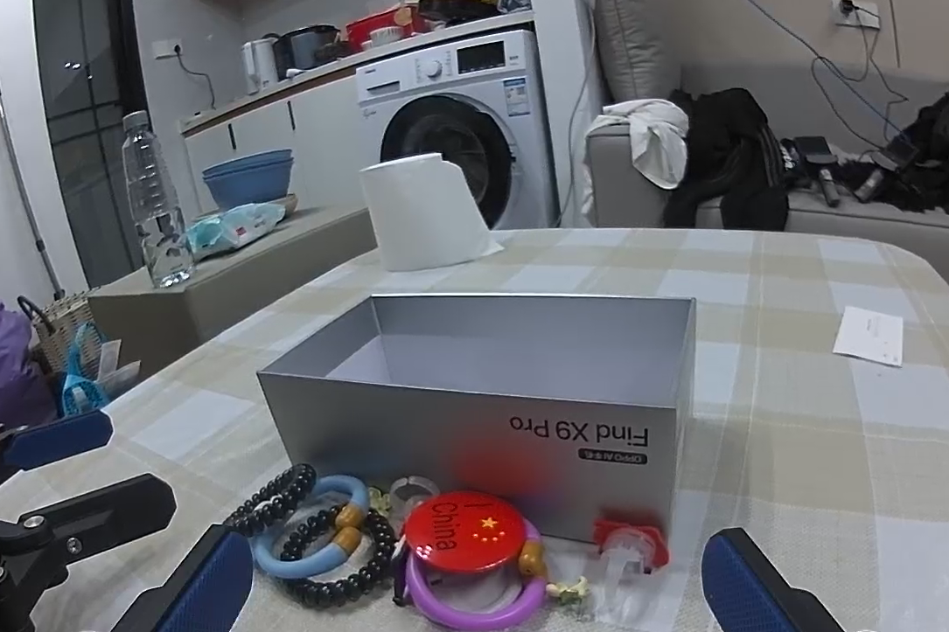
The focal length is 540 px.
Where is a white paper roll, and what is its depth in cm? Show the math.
Location: (428, 223)
Opposite edges: (373, 225), (473, 199)
Size in the image = √((473 − 373)² + (225 − 199)²) = 103 px
Physical size ≈ 11.7 cm
Distance from the camera = focal length × physical size ÷ size in the image = 540 × 11.7 ÷ 103 = 61.3 cm
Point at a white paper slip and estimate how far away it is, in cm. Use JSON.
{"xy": [865, 333], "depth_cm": 30.4}
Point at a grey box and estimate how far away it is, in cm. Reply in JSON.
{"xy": [554, 404], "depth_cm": 17.3}
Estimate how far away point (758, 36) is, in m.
1.349
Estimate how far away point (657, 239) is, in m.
0.559
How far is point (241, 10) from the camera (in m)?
2.160
